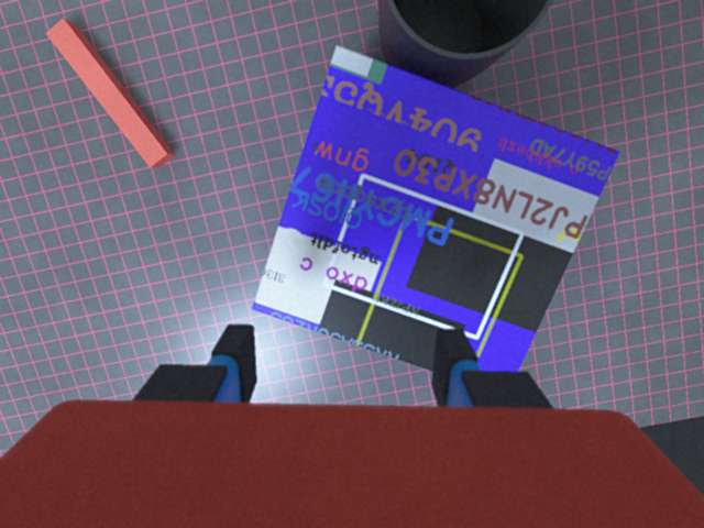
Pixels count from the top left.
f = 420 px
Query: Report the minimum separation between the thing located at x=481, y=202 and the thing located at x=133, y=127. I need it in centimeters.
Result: 8.7 centimetres
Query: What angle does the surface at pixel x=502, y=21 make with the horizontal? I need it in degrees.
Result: 86 degrees
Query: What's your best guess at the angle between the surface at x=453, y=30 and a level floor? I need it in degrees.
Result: 0 degrees
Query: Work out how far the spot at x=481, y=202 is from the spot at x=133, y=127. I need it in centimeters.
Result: 20.7 centimetres
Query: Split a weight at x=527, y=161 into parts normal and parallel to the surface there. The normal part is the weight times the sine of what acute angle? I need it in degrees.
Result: 90 degrees
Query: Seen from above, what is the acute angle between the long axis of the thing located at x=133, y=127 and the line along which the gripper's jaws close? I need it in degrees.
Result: 53 degrees
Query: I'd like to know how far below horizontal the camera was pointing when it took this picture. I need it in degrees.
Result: 79 degrees
